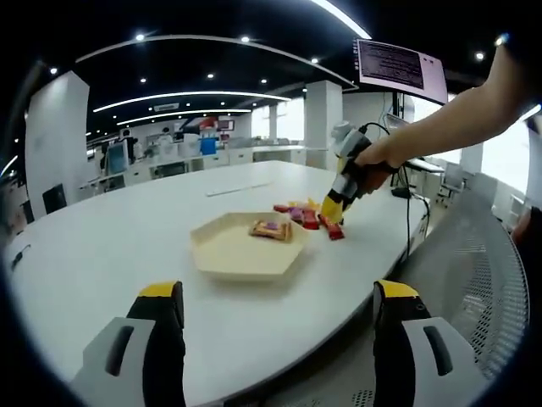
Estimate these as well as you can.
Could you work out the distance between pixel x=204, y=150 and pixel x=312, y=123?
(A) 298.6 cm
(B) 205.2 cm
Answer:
(A) 298.6 cm
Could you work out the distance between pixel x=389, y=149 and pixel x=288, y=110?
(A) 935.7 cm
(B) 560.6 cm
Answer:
(B) 560.6 cm
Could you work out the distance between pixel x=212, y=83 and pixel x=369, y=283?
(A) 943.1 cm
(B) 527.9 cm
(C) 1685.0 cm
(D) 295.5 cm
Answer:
(B) 527.9 cm
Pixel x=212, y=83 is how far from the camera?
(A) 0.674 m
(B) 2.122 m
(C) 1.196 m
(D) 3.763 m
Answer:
(D) 3.763 m
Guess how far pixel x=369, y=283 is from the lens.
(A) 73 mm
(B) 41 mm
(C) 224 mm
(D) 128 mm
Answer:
(C) 224 mm
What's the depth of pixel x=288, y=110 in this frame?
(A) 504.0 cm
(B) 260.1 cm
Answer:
(A) 504.0 cm
